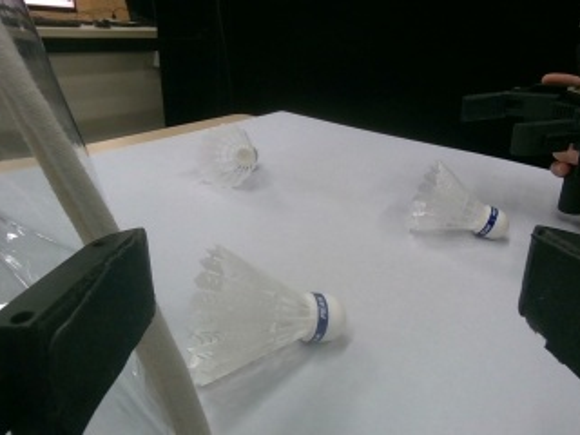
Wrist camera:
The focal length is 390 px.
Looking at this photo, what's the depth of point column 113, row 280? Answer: 3 inches
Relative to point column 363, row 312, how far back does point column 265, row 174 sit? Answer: 8 inches
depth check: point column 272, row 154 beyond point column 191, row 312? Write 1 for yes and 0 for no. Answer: 1
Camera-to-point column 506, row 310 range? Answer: 10 inches
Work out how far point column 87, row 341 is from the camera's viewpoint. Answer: 3 inches
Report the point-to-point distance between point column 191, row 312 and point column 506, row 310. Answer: 8 inches
